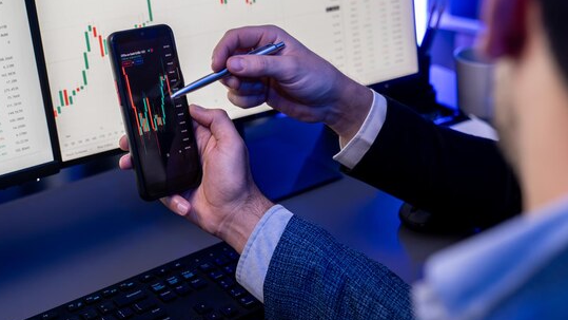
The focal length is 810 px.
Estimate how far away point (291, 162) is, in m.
1.122
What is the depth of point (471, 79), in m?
1.220
